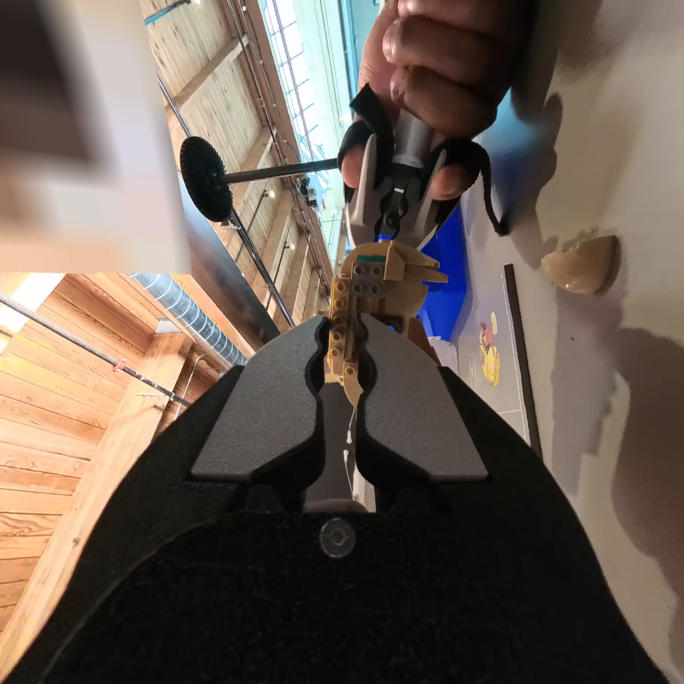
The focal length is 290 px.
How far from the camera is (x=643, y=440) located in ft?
0.295

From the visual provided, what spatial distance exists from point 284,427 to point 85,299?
125.60 inches

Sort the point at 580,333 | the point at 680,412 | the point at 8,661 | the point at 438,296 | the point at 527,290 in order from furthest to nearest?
the point at 8,661 → the point at 438,296 → the point at 527,290 → the point at 580,333 → the point at 680,412

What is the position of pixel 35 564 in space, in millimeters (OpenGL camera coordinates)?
(-2160, -1569, -2024)

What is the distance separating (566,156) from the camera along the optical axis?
12.7 centimetres

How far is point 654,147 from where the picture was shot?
0.278 ft

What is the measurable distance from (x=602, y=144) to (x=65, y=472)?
3229 mm

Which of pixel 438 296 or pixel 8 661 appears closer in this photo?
pixel 438 296

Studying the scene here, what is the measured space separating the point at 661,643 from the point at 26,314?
7.597 feet

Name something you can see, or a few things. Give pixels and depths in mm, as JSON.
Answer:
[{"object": "blue block", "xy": [452, 264], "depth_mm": 325}, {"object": "rod", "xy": [205, 177], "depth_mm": 1517}, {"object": "tan brick model", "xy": [370, 288], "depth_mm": 130}]

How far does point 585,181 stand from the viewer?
0.115 meters

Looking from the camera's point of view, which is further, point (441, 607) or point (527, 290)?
point (527, 290)

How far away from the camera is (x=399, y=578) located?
4.4cm

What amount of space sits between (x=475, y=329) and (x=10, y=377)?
9.384ft

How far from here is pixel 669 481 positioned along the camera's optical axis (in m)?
0.082

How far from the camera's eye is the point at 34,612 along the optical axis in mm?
1852

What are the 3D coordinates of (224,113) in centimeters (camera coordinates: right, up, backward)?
(-172.6, 335.6, -422.0)

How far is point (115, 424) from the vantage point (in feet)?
8.315
